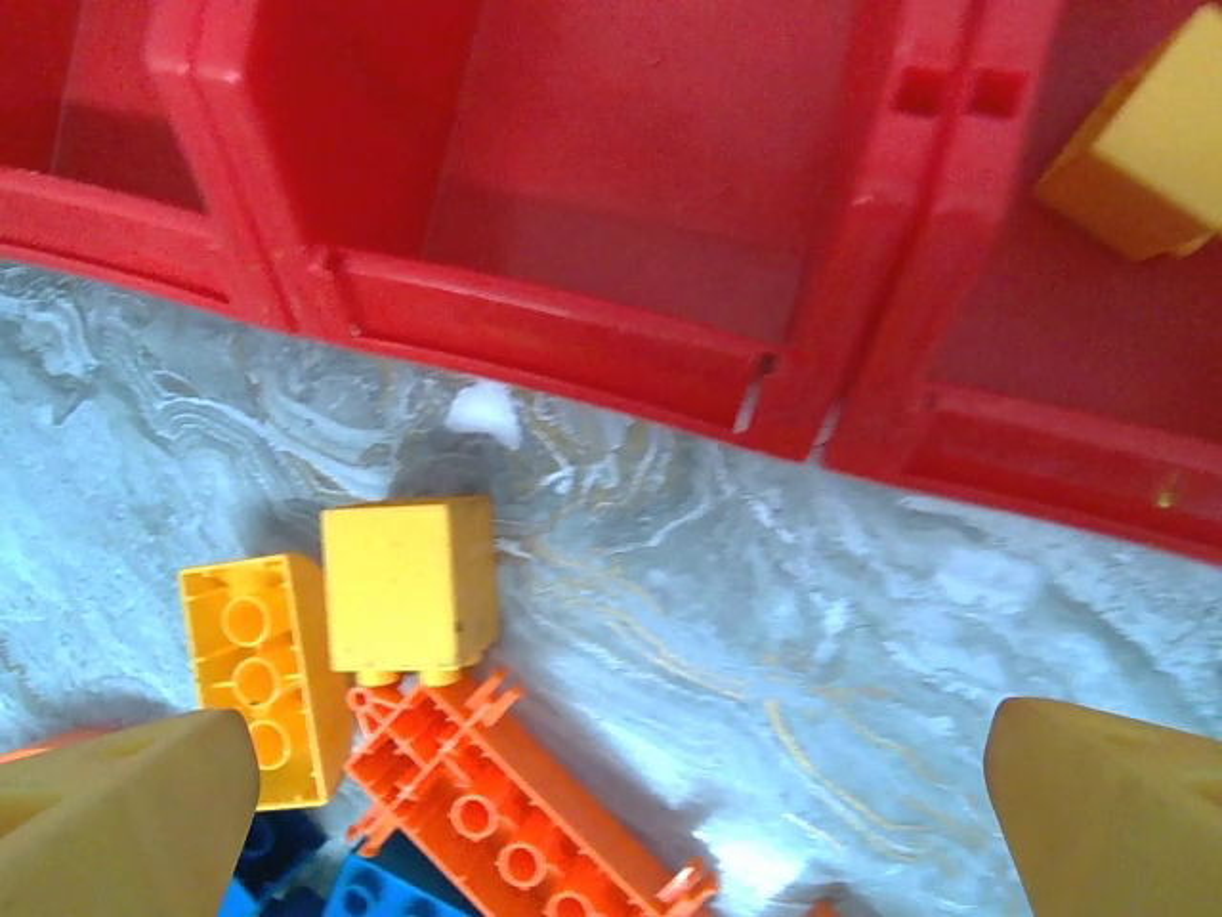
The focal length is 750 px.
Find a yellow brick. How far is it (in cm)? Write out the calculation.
Location: (409, 581)
Edges: (326, 599), (495, 588)
Span in the image = sqrt((495 - 326)^2 + (599 - 588)^2) = 169 px
Actual span ≈ 4.2 cm
Distance = focal length * actual span / span in the image = 750 * 4.2 / 169 = 18.6 cm
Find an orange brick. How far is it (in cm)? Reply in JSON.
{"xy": [512, 797], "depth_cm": 18.0}
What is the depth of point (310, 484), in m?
0.209
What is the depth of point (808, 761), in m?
0.188
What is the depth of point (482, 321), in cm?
15.7
